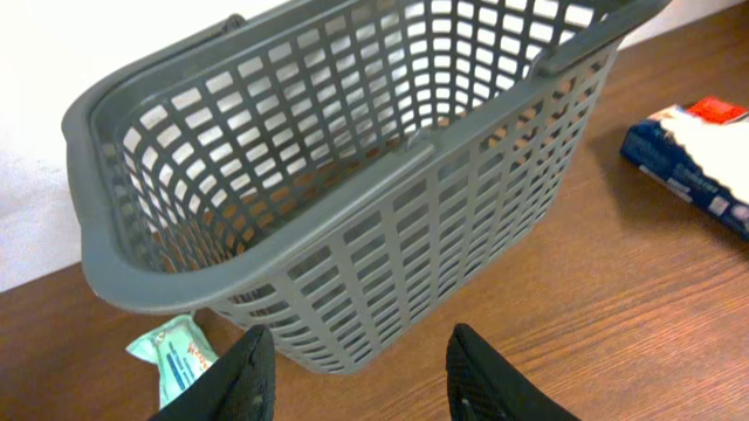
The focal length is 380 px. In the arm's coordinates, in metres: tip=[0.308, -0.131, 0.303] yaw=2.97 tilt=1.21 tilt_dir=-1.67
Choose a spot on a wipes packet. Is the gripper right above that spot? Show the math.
Wipes packet: at (172, 346)
Spot straight below the gripper: below the image
Gap right in the image ≈ -0.285 m
Gap up in the image ≈ 0.134 m
Image right, in the arm's axes = (cos(yaw), sin(yaw)) = (cos(2.97), sin(2.97)) = (-0.985, 0.171)
Image up, in the arm's axes = (-sin(yaw), cos(yaw)) = (-0.171, -0.985)
Move = gap right · image right + gap up · image up = -0.285 · (-0.985, 0.171) + 0.134 · (-0.171, -0.985) = (0.258, -0.181) m
Goal = tip + move = (0.308, -0.131) + (0.258, -0.181) = (0.566, -0.312) m
Length of the move = √(0.258² + (-0.181)²) = 0.315 m
Lined up (within 0.02 m)? 0.315 ≥ 0.02, so no
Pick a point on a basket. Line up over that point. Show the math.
Basket: at (318, 157)
Spot straight below the gripper: below the image
Gap right in the image ≈ -0.111 m
Gap up in the image ≈ 0.335 m
Image right, in the arm's axes = (cos(yaw), sin(yaw)) = (cos(2.97), sin(2.97)) = (-0.985, 0.171)
Image up, in the arm's axes = (-sin(yaw), cos(yaw)) = (-0.171, -0.985)
Move = gap right · image right + gap up · image up = -0.111 · (-0.985, 0.171) + 0.335 · (-0.171, -0.985) = (0.052, -0.349) m
Goal = tip + move = (0.308, -0.131) + (0.052, -0.349) = (0.360, -0.480) m
Length of the move = √(0.052² + (-0.349)²) = 0.353 m
Lined up already (within 0.02 m)? 0.353 ≥ 0.02, so no
